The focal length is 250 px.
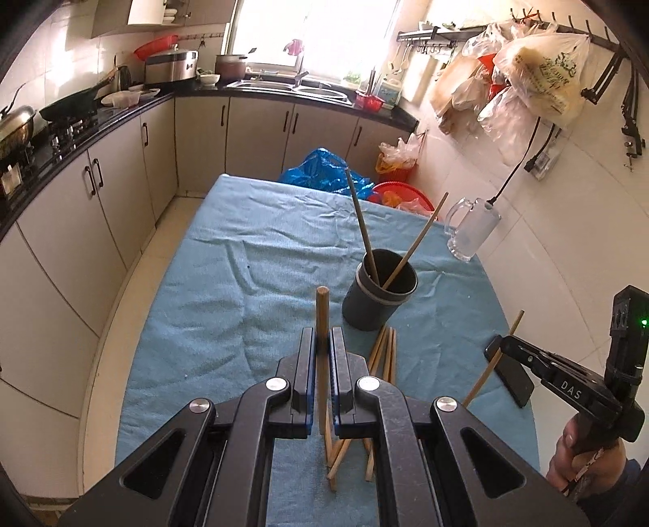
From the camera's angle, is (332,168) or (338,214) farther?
(332,168)

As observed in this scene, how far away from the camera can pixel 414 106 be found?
122.9cm

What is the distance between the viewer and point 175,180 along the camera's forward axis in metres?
1.403

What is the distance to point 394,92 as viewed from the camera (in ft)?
4.488

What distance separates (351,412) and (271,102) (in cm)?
144.8

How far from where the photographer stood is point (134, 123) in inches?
28.68

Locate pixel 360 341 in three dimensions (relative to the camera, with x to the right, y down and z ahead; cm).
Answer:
(5.5, 10.5, 35.4)

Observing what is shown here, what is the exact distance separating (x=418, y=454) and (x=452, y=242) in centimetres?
62.6

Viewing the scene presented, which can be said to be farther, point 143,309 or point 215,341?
point 143,309

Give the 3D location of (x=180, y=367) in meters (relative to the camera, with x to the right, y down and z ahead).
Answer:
(-0.176, 0.121, 0.257)

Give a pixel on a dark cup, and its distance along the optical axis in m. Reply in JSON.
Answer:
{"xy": [379, 300], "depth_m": 0.307}

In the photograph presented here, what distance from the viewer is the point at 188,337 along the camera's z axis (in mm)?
286

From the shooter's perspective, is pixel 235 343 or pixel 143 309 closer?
pixel 235 343

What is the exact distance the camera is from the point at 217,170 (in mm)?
1416

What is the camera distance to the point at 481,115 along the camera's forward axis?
21.30 inches

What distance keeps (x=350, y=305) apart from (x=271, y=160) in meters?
1.309

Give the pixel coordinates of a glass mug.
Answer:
(471, 229)

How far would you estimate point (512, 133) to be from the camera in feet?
1.665

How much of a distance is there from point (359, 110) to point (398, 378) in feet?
4.415
